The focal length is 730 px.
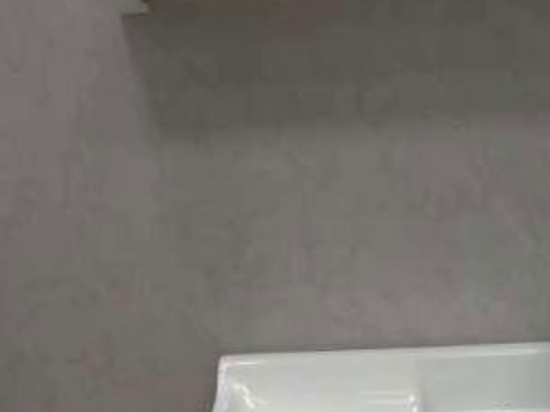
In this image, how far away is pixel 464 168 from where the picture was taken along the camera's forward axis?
733 millimetres

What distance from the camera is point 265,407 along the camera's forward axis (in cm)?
73.4

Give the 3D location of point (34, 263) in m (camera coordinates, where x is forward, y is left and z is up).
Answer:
(0.780, 0.258, -0.063)

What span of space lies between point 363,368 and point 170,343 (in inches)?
8.30

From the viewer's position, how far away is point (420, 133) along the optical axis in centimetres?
73.1

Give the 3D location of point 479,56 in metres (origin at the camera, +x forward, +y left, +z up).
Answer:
(0.716, -0.201, 0.146)

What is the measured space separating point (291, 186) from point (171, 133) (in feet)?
0.44

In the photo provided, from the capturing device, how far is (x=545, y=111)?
0.72 metres

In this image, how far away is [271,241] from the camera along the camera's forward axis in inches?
29.84

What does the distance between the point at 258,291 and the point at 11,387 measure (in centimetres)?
30.2

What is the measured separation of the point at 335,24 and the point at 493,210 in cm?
24.6

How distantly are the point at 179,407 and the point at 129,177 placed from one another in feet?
0.85

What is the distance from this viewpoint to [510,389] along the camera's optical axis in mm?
735

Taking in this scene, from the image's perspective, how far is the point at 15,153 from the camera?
0.76 m

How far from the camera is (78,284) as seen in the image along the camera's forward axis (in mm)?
779

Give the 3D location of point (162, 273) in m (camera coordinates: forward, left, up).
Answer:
(0.771, 0.118, -0.073)

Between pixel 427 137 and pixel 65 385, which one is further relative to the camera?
pixel 65 385

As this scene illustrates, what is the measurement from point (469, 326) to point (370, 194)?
0.584ft

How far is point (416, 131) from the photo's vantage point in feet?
2.40

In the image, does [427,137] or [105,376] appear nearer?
[427,137]
